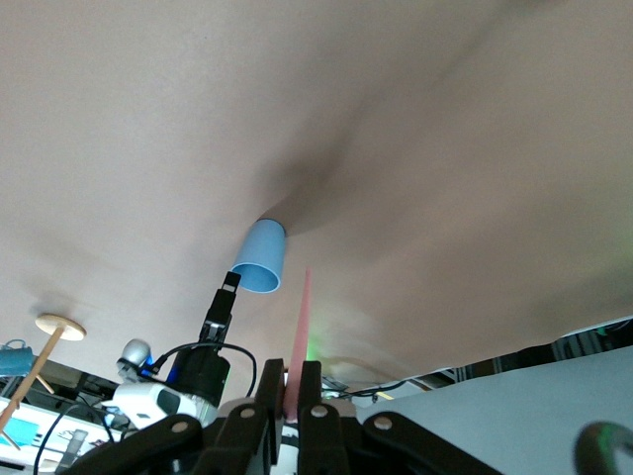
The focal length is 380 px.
Q1. what is distance of the chopstick seen at (302, 327) to the camera
A1. Around 8.5 inches.

Q2. Can you see whether pixel (339, 448) or pixel (419, 134) is farther from the camera?
A2. Pixel (419, 134).

Q3. How far apart are pixel (339, 448) and the chopstick seen at (302, 327) in real space, point to point?
A3. Around 4.9 inches.

Q4. Which one's further back, pixel (279, 29) or pixel (381, 419)?
A4. Pixel (279, 29).

Q5. what depth is pixel (372, 323) at
A5. Around 33.3 inches.

Q6. Distance of pixel (404, 26) from the lens?
A6. Around 15.3 inches.

Q7. How far away from the viewer does pixel (35, 150) sit?
A7. Around 22.8 inches.

